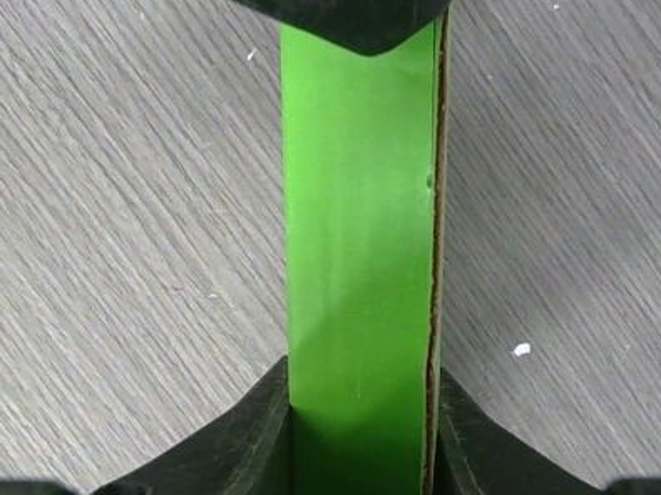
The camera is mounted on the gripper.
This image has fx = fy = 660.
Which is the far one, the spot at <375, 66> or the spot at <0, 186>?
The spot at <0, 186>
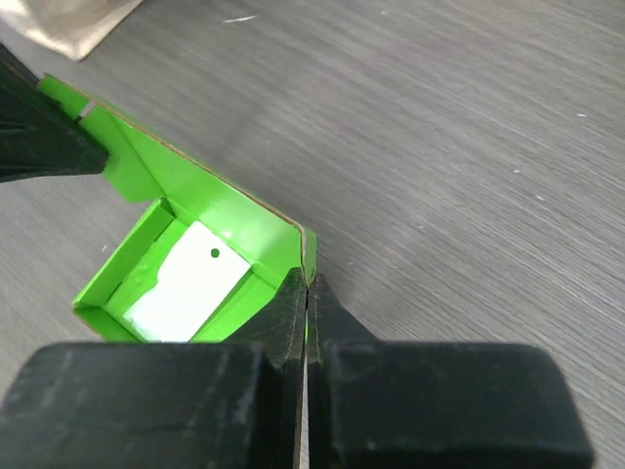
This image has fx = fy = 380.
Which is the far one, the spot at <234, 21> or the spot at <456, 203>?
The spot at <234, 21>
